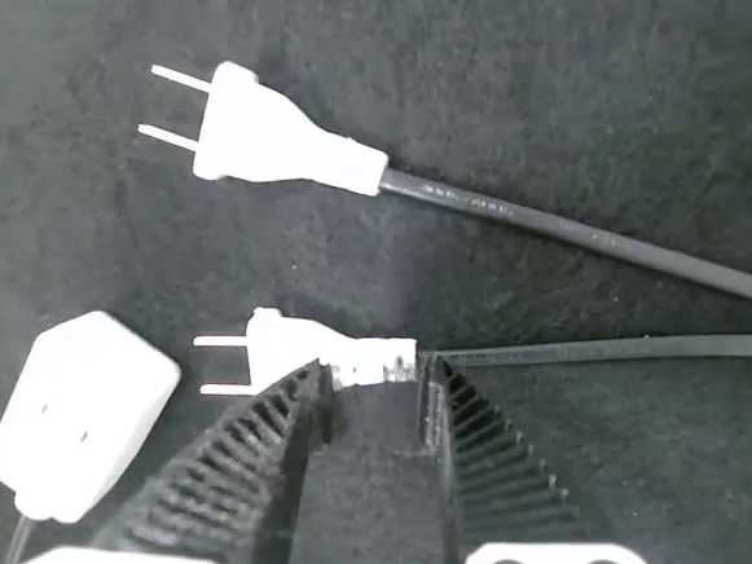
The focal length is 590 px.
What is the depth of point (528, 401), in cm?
13.8
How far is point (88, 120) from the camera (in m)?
0.145
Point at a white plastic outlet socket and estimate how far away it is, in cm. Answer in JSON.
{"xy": [79, 408], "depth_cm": 14.4}
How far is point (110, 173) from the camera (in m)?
0.147
